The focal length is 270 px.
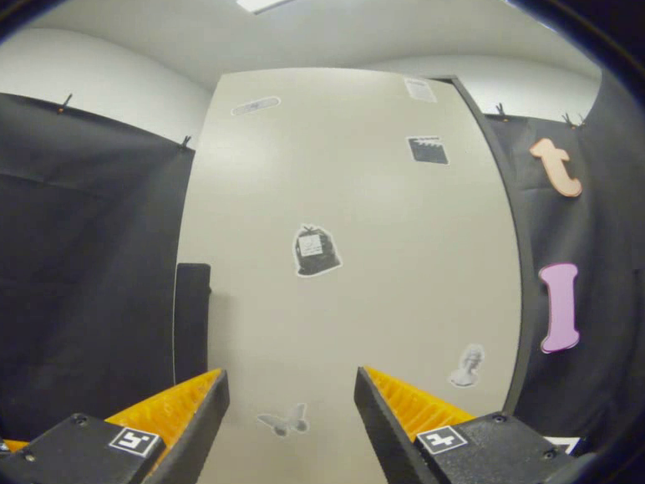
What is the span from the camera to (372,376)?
0.13m

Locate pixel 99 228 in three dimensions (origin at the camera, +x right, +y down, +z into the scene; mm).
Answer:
(-612, -63, 554)

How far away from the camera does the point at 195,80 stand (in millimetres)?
1405

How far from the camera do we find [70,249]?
49.9 cm

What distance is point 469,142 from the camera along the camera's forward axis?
1.031 ft

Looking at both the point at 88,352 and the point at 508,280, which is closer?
the point at 508,280

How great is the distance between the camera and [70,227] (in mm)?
527

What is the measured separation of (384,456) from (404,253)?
0.21 m

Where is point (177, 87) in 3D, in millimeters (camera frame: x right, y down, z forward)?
(-956, -1301, 1395)

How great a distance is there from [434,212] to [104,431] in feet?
1.06

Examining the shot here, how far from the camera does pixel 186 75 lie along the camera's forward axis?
139.7 cm

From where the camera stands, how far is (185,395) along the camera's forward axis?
96 mm

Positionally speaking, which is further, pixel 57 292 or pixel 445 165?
pixel 57 292

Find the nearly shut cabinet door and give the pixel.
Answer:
(351, 296)

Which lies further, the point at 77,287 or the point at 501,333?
the point at 77,287

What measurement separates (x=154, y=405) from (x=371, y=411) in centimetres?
10.4

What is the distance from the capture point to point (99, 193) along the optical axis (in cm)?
60.5

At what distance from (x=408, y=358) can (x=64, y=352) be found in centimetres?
73.6
